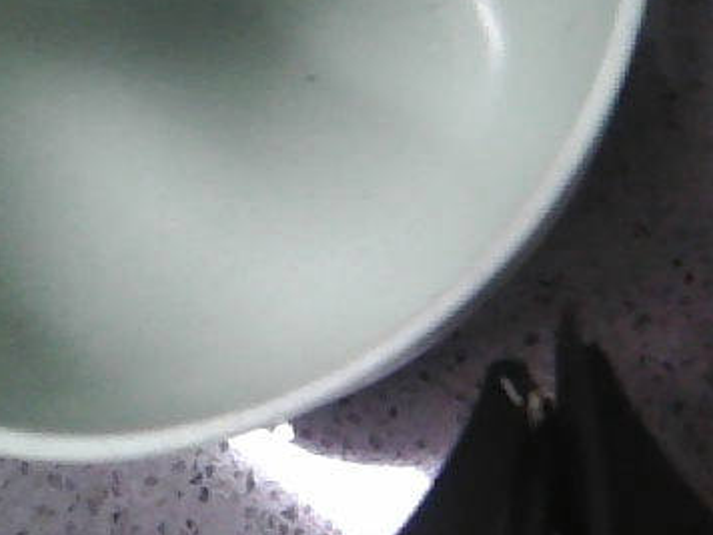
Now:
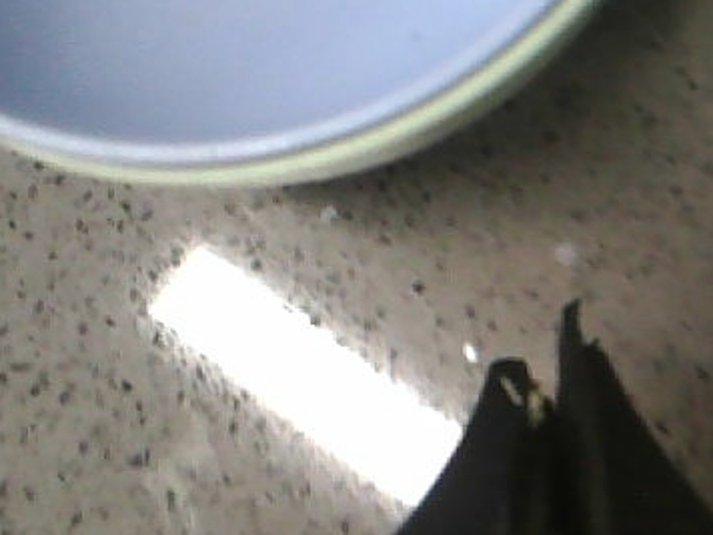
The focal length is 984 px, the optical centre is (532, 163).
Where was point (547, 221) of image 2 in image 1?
hidden
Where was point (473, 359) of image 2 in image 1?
out of view
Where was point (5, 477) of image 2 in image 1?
out of view
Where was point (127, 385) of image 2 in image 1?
out of view
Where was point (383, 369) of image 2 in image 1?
out of view
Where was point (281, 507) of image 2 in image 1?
out of view
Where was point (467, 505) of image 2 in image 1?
on the gripper
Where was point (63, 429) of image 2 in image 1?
out of view
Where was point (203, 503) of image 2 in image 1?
out of view
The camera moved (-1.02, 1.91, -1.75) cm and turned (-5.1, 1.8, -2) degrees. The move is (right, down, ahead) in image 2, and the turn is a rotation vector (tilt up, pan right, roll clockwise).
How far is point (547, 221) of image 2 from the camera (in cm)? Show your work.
In image 1: hidden, so can't triangulate
Estimated depth ≈ 18.3 cm
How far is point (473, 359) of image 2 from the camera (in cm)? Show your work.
In image 1: out of view, so can't triangulate
Estimated depth ≈ 18.0 cm
